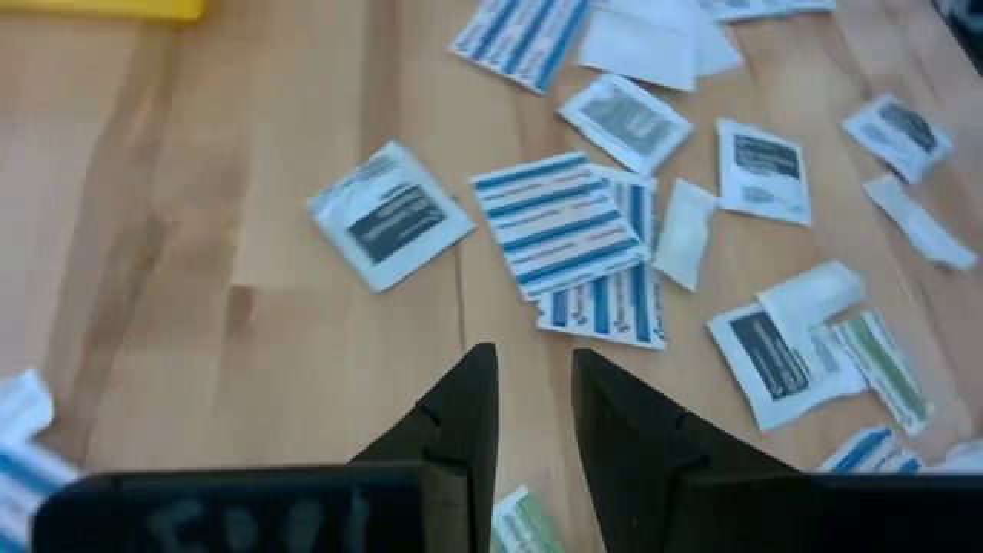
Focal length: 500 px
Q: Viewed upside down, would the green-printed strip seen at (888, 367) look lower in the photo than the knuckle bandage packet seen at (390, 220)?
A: No.
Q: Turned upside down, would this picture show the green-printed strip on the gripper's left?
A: Yes.
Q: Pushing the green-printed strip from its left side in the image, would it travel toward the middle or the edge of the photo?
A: The edge.
